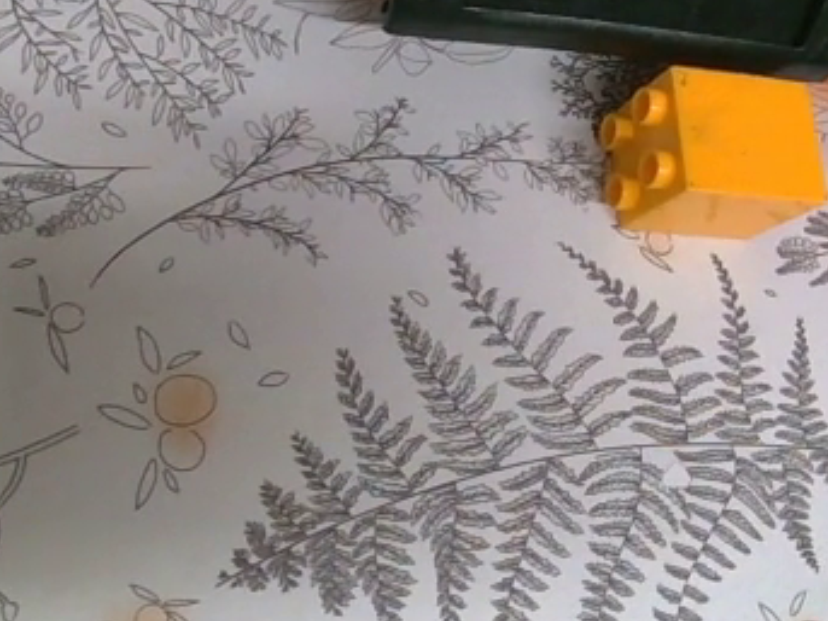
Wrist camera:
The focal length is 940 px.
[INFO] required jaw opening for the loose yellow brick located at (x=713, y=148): 5.2 cm.
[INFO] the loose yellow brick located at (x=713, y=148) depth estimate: 21.7 cm.
